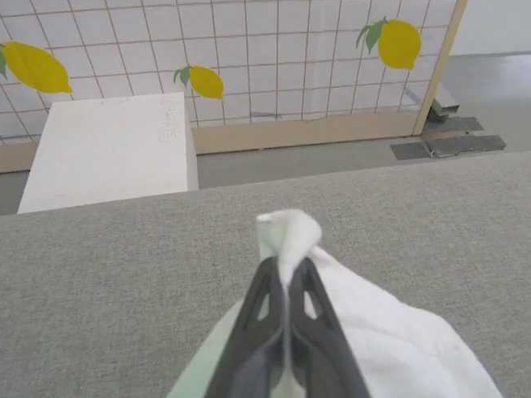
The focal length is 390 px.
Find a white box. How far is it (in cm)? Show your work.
Pixel: (114, 154)
Edge pixels: (35, 158), (191, 136)
Size in pixels = sqrt((191 - 35)^2 + (158 - 136)^2) = 158 px
Real size ≈ 23.3 cm
Depth = focal length * real size / size in pixels = 390 * 23.3 / 158 = 57.5 cm
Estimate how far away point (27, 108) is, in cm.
65.9
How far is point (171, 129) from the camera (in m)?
0.621
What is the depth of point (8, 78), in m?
0.615
